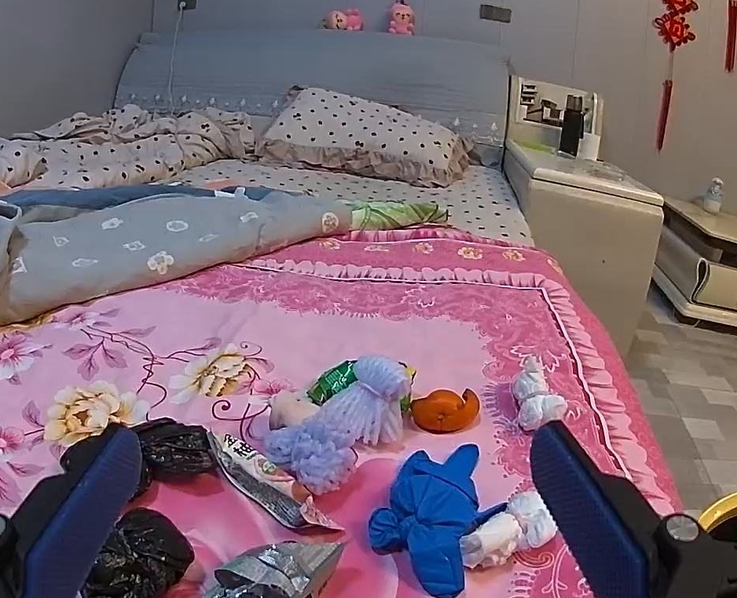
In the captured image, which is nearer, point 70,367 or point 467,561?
point 467,561

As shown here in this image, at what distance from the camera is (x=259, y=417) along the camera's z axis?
17.64 inches

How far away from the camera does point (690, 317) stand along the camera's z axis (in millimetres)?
1949

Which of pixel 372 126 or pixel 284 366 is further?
pixel 372 126

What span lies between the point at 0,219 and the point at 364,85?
1770 millimetres

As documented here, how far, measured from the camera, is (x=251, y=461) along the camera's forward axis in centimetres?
35.2

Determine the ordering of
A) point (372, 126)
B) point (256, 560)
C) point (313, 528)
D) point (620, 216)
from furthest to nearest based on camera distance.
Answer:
point (372, 126) > point (620, 216) > point (313, 528) > point (256, 560)

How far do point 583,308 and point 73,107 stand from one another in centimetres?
234.5

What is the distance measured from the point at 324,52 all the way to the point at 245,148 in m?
0.718

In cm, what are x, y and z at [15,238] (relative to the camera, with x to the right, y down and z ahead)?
(-58.8, -9.8, 64.6)

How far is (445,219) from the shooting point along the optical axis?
1.208m

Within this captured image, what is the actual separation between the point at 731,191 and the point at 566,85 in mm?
1192

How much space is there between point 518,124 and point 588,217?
0.933 meters

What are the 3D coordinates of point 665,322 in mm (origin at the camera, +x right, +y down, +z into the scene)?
(1348, 115, 1888)

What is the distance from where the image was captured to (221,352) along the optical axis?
1.759 ft

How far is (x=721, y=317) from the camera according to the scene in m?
1.779

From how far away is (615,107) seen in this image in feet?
7.055

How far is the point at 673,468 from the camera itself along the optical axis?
1073mm

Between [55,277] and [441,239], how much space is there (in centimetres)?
68.2

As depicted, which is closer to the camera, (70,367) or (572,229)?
(70,367)

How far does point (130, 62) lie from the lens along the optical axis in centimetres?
220.4

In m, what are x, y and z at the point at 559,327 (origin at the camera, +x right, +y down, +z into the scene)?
(0.265, 0.040, 0.635)

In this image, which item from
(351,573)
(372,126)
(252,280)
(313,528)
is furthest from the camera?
(372,126)
